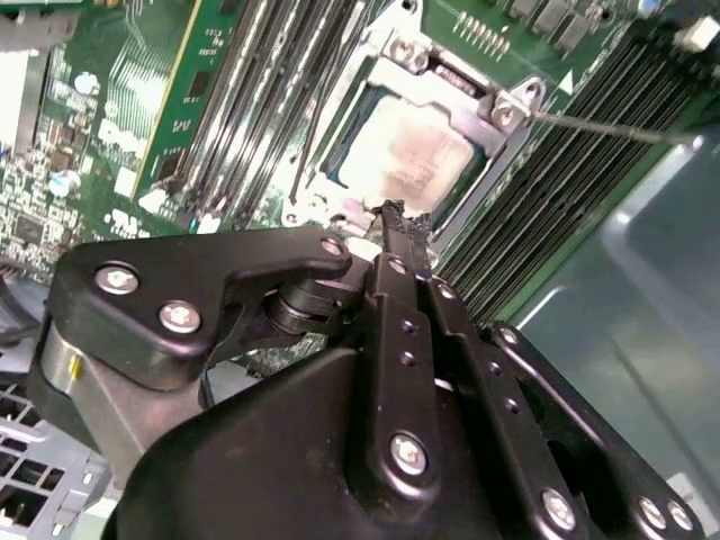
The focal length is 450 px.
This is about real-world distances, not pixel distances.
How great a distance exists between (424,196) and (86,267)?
136 mm

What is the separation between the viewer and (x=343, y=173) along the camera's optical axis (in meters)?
0.18

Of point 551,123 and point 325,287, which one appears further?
point 551,123

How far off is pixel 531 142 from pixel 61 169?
7.64 inches

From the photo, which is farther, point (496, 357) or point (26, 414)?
point (26, 414)

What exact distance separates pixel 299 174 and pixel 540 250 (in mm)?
112

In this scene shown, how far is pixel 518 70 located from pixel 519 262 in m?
0.08

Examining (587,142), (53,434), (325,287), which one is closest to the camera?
(325,287)

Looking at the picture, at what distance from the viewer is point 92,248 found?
0.07 meters

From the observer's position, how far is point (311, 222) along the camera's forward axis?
19.7 centimetres

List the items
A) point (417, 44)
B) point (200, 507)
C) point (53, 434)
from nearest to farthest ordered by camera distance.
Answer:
point (200, 507) < point (417, 44) < point (53, 434)

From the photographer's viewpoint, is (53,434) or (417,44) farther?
(53,434)

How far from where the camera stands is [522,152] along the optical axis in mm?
180

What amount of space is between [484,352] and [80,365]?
0.254 ft

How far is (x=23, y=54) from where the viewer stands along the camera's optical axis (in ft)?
0.51

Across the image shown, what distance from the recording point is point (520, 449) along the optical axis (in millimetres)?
73

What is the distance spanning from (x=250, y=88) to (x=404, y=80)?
5.7 cm

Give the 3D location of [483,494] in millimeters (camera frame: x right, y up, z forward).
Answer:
(20, -36, 71)

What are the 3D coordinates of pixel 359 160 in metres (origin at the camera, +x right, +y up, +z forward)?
(0.001, 0.042, 0.175)

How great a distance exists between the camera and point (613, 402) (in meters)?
0.15

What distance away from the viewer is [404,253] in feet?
0.45

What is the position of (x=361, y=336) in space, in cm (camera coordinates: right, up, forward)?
(0.1, -1.5, 9.5)

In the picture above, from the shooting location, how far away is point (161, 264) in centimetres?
7.9
